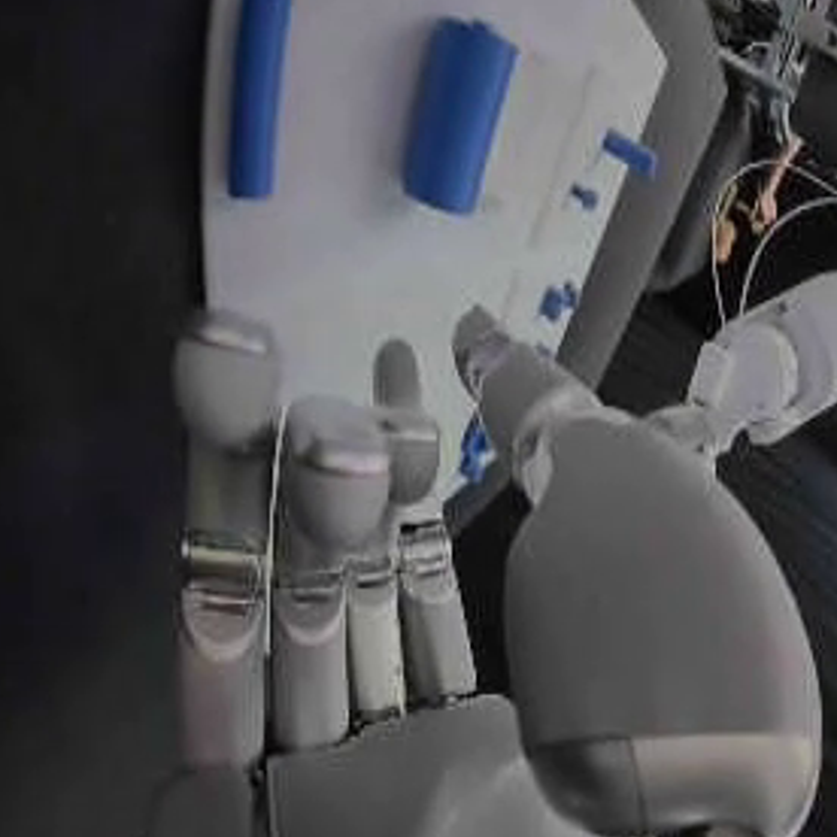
Okay, and how long is the cylinder (metres)? -> 0.060 m.
distance camera the cylinder
(Unit: metres) -> 0.128 m.
